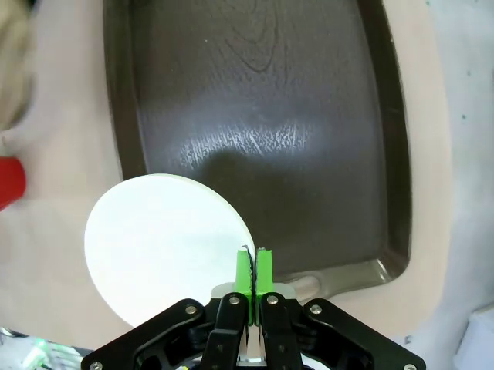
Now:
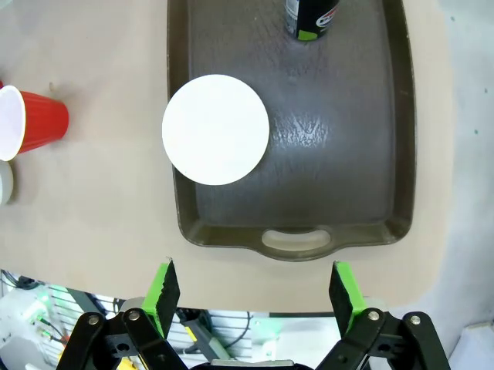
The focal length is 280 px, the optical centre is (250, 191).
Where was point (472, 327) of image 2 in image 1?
[480, 311]
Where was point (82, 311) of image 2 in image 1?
[80, 355]
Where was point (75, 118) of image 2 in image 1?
[30, 174]
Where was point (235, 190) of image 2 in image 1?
hidden
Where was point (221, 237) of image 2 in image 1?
hidden
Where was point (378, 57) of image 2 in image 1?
[358, 69]
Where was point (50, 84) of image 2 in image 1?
[3, 138]
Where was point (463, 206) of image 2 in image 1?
[458, 195]
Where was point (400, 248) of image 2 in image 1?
[399, 281]
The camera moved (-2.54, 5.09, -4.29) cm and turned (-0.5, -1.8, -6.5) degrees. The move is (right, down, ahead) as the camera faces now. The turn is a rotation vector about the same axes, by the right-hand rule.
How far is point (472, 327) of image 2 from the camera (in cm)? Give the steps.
In image 1: (480, 311)
Lens distortion: too large to triangulate
Depth by eye ≈ 129.5 cm
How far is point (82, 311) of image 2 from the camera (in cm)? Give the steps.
In image 1: (80, 355)
Lens distortion: too large to triangulate
Depth by eye ≈ 61.0 cm
